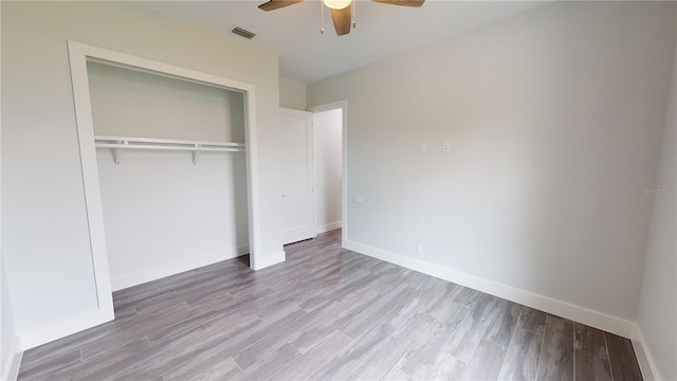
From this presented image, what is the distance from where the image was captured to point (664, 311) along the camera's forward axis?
160cm

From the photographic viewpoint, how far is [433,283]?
302cm

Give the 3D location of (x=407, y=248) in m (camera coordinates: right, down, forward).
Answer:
(0.94, 0.78, 3.43)

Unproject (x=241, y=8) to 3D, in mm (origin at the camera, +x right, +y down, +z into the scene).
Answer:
(-896, -1680, 2340)

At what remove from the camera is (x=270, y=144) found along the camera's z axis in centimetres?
337

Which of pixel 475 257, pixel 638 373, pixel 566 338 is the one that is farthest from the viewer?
pixel 475 257

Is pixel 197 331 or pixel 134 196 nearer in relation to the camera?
pixel 197 331

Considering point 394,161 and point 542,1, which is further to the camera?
point 394,161

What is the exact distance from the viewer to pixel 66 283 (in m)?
2.10

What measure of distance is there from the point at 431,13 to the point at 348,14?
0.93 meters

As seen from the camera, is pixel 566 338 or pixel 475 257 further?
pixel 475 257

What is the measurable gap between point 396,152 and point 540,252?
188 centimetres

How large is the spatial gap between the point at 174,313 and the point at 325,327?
1456 millimetres

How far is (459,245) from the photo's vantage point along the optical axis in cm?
295

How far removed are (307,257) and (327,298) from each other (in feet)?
3.89

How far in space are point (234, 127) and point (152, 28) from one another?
1.38m

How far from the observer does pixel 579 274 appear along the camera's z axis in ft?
7.41

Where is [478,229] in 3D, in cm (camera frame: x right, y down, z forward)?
(155, 43, 279)

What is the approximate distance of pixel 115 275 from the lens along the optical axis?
2.79 m

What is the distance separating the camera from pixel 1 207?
180 cm

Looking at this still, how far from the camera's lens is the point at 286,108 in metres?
4.19

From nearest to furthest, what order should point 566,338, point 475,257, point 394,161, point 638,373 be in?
point 638,373 < point 566,338 < point 475,257 < point 394,161

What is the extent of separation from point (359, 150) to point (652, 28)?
2863mm
